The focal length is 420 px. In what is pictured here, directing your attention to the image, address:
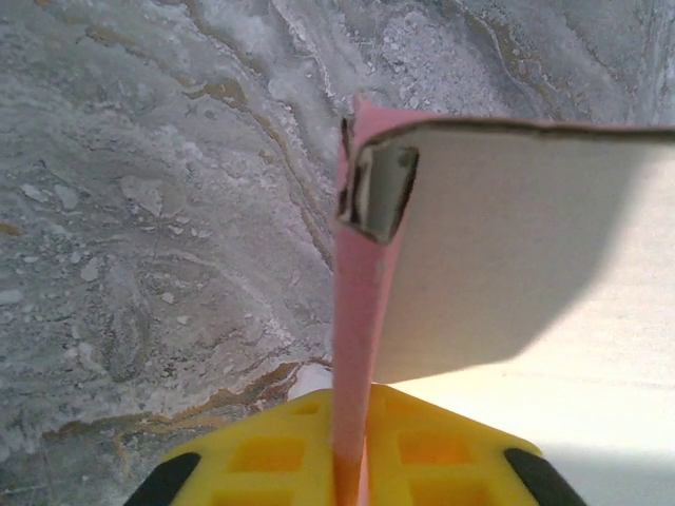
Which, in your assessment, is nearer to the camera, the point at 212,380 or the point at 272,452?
the point at 272,452

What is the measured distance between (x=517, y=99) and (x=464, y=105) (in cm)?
3.4

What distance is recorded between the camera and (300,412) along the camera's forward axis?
0.077m

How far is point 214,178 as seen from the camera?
4.25 inches

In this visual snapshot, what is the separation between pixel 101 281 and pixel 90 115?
3.8cm

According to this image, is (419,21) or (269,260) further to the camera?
(419,21)

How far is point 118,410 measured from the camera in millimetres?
100

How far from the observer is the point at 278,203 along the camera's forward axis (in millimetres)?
118

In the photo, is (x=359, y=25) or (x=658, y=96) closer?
(x=359, y=25)

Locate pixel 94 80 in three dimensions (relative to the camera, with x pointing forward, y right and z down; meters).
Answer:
(0.092, -0.056, -0.039)

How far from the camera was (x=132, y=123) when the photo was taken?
0.097 m

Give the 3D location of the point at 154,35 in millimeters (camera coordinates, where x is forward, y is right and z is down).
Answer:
(98, -45, -52)

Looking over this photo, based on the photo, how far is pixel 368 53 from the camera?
0.131 m

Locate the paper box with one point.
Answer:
[527,242]

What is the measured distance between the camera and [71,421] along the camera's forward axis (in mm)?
94

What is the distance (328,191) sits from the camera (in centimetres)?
12.7

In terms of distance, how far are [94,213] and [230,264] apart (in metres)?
0.034
